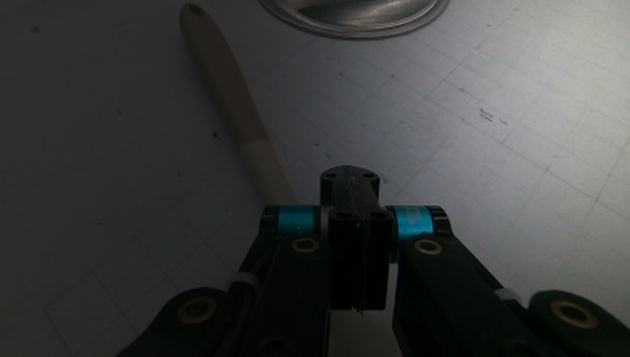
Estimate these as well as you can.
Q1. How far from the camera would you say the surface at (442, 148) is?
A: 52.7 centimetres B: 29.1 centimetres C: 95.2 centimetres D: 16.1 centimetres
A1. D

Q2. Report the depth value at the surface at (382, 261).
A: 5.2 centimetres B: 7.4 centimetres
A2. B

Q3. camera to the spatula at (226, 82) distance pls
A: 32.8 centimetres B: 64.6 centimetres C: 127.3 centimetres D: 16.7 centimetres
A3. D

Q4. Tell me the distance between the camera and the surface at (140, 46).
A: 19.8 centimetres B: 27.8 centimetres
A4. A

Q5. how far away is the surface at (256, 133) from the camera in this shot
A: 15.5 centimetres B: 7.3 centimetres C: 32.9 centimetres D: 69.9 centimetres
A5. A

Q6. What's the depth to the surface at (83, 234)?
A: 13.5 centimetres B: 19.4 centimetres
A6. A

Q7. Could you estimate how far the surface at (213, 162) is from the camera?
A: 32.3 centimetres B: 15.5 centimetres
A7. B

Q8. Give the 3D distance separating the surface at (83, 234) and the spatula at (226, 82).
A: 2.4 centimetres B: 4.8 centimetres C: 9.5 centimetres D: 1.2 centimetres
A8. C

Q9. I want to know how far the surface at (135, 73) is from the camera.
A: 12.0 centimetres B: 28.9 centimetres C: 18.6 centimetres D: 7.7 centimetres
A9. C

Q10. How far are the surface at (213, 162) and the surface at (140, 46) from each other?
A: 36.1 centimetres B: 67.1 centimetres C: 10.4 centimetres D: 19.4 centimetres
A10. C

